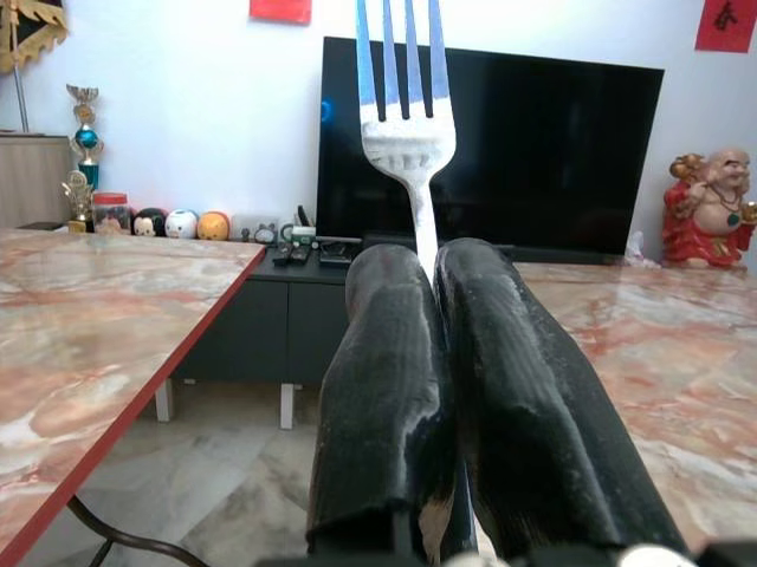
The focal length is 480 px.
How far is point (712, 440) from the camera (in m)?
0.406
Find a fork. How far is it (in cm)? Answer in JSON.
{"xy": [411, 148], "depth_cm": 11.6}
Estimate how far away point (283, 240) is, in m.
1.715
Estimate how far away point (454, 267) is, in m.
0.085
